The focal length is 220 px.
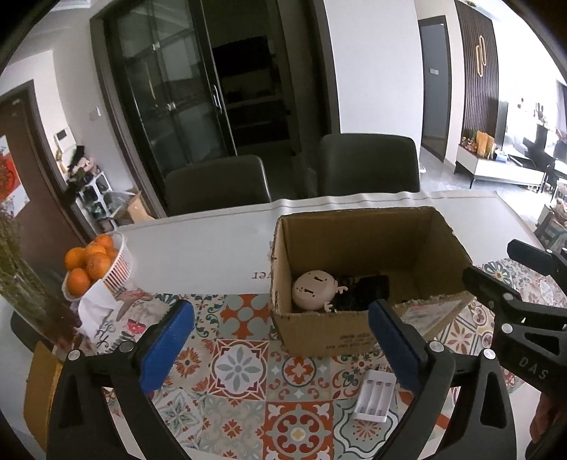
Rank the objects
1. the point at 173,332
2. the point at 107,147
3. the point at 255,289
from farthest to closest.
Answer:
1. the point at 107,147
2. the point at 255,289
3. the point at 173,332

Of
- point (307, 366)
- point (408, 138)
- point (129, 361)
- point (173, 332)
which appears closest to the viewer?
point (129, 361)

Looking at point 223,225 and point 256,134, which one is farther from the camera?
point 256,134

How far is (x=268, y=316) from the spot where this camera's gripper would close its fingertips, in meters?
0.24

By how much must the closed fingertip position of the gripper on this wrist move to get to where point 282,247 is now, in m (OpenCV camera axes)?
(0.002, -0.026, 0.162)

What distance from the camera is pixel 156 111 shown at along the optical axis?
3.893ft

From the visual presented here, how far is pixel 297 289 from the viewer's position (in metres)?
0.34

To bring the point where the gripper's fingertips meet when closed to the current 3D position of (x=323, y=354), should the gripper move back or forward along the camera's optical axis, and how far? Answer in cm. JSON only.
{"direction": "forward", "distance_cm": 14.1}

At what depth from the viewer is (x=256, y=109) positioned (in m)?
2.68

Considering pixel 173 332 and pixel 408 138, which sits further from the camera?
pixel 408 138

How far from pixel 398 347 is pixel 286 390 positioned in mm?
254

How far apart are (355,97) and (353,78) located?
0.13 meters

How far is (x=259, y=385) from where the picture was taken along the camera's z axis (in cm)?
26.8

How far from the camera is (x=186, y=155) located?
146.9 centimetres

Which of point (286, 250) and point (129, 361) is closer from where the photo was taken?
point (129, 361)

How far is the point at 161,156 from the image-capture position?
57.02 inches

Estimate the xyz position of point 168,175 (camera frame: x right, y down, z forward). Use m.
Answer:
(-0.397, -0.231, 0.671)

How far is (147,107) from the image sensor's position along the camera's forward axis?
1.15 meters

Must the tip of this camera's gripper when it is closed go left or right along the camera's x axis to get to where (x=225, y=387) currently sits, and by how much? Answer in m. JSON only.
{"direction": "left", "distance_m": 0.084}

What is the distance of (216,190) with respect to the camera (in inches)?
25.82

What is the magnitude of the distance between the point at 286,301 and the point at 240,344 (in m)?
0.12

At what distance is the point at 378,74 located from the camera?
3.016ft

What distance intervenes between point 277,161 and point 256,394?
2.60 metres

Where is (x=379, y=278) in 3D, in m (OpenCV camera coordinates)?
(0.161, 0.062, 0.327)

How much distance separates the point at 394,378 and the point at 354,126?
134.5 centimetres

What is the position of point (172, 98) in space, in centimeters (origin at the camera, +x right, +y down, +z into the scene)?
(-75.3, -98.9, 113.3)

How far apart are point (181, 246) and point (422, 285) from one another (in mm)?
553
